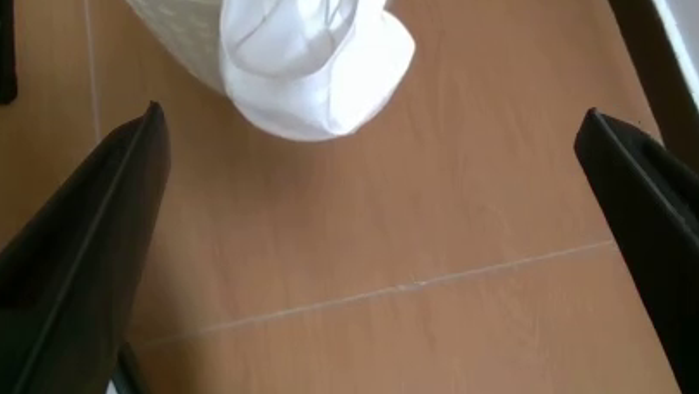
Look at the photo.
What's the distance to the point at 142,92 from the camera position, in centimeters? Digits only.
81.6
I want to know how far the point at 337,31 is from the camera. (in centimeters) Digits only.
46.9
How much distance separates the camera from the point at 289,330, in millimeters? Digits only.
748
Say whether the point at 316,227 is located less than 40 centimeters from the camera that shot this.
no
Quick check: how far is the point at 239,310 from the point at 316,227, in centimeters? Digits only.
15.1
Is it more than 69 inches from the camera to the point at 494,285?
no
